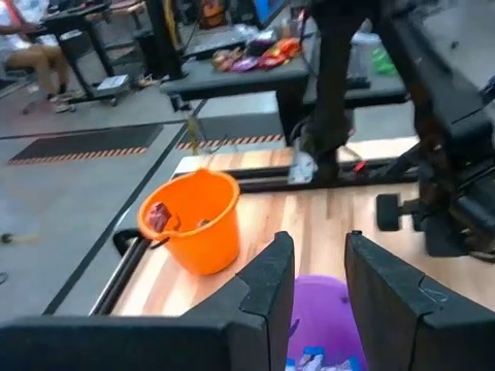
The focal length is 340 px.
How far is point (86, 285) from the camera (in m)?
1.794
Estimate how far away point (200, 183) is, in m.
0.620
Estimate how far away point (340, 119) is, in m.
0.615
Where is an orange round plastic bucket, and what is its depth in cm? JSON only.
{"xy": [198, 196], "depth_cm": 63.2}
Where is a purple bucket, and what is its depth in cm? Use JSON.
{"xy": [324, 328], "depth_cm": 43.0}
